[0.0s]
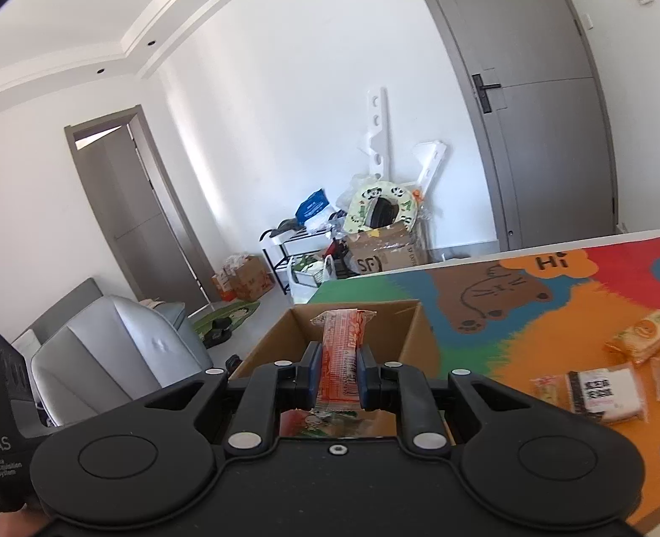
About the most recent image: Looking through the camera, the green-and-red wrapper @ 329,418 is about 0.26 m away.
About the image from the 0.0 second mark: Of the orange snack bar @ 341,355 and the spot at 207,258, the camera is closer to the orange snack bar @ 341,355.
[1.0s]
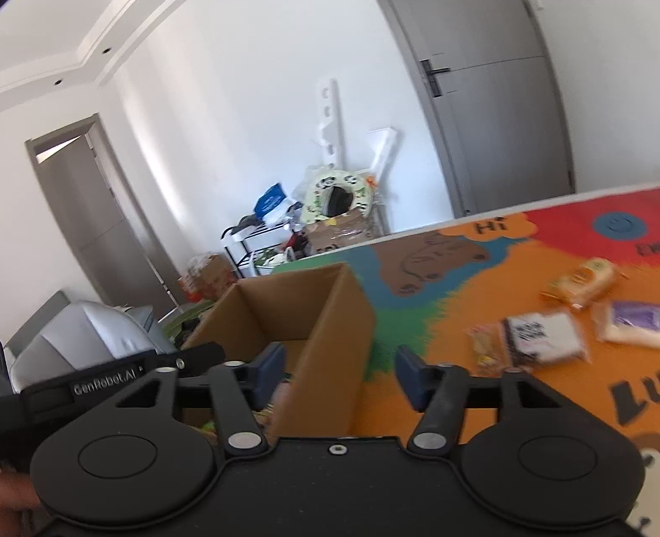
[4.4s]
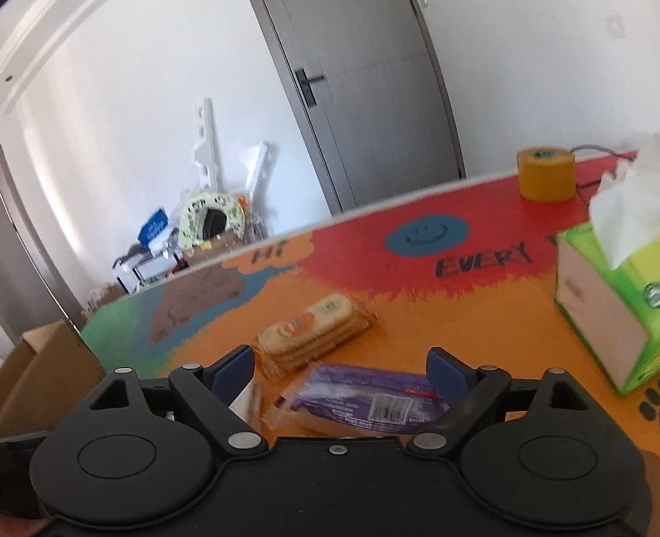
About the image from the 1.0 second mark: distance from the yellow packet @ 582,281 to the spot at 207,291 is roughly 2.65 m
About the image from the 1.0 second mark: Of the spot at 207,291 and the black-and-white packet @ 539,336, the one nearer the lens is the black-and-white packet @ 539,336.
